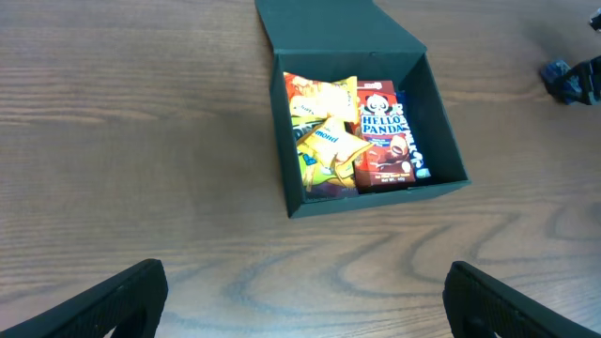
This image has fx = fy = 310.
Follow the gripper's pointing line: does it get within 0.05 meters of the orange-yellow packet @ 322,99?
yes
State the lateral offset of the Eclipse box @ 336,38 with respect to the gripper tips. A rough figure will do. Answer in a sentence.
The left-right offset of the Eclipse box with respect to the end effector is 0.04 meters right.
What forward advance puts the fingertips level with the Eclipse box? A rough figure will do. Answer in a sentence.
Moving straight along its axis, the tool tip reaches the level of the Eclipse box after 0.36 meters.
In the gripper's own coordinates, how far up or down is the Eclipse box from its approach axis? A rough figure will do. Answer in a sentence.
The gripper-frame vertical offset from the gripper line to the Eclipse box comes out to 0.05 meters up.
